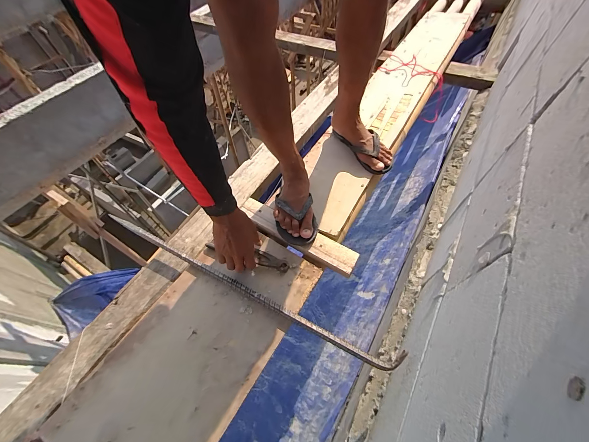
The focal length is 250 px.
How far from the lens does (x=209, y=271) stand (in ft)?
1.969

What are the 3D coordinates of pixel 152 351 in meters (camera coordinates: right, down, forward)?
(-0.299, 0.274, 0.529)

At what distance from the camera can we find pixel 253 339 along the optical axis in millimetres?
535

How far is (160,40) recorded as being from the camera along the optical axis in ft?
0.719

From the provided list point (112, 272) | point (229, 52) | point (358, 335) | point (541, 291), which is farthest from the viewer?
point (112, 272)

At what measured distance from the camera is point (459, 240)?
547 millimetres

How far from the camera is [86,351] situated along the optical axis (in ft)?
1.821

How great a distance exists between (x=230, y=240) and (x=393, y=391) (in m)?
0.457

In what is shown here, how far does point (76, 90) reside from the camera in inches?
56.46

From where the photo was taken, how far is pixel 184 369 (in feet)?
1.674

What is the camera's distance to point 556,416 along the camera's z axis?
17.2cm

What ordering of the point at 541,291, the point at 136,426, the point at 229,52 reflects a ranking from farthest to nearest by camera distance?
the point at 136,426
the point at 229,52
the point at 541,291

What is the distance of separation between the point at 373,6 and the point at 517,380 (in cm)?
61.0

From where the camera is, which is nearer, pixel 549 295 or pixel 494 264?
pixel 549 295

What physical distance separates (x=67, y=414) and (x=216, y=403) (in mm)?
278

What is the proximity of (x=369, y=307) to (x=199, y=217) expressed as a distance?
776 millimetres

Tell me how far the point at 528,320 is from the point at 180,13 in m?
0.422

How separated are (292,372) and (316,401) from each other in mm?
226

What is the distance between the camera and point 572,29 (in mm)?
475

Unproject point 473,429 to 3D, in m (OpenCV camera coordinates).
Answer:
(0.172, 0.201, 0.243)

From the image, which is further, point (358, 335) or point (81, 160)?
point (81, 160)

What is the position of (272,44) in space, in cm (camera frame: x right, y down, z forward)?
(-3.7, -29.1, 41.4)
